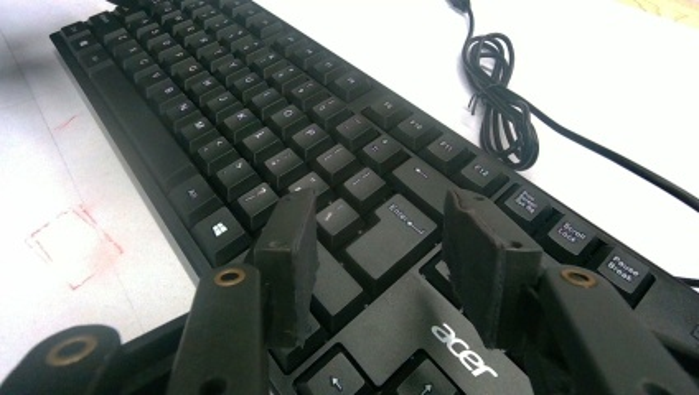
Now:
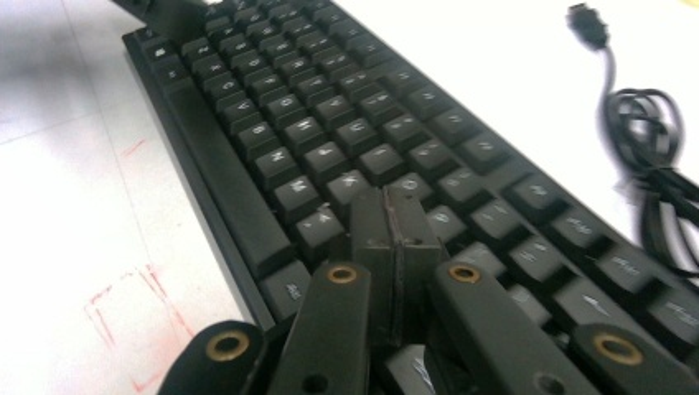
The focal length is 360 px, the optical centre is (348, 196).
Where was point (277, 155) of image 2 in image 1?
[183, 106]
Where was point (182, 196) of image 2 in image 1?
[109, 153]
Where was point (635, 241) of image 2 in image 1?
[476, 140]
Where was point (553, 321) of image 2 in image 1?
[391, 188]
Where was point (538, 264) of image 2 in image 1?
[380, 152]
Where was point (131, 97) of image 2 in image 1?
[62, 85]
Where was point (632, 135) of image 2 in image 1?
[479, 68]
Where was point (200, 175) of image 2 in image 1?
[120, 129]
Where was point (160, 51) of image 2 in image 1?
[84, 42]
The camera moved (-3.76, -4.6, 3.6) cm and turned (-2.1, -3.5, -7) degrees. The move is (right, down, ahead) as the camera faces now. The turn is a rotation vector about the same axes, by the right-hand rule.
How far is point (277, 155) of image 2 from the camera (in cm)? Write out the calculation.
In image 1: (183, 106)
Lens distortion: small
Corrected for the turn = (183, 106) rotated by (2.1, 3.5, 7) degrees = (220, 76)
Parallax in y = 76 - 155 = -79 px
Pixels from centre = 76 - 196 = -120 px
Depth = (focal length * move down - pixels from centre * move ahead) / parallax = (360 * (-4.6) - (-120) * 3.6) / (-79) = (-1656 - (-432)) / (-79) = -1224 / (-79) = 15.5 cm
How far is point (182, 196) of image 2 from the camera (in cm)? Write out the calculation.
In image 1: (109, 153)
Lens distortion: small
Corrected for the turn = (109, 153) rotated by (2.1, 3.5, 7) degrees = (146, 115)
Parallax in y = 115 - 196 = -81 px
Pixels from centre = 115 - 196 = -81 px
Depth = (focal length * move down - pixels from centre * move ahead) / parallax = (360 * (-4.6) - (-81) * 3.6) / (-81) = (-1656 - (-291.6)) / (-81) = -1364.4 / (-81) = 16.8 cm
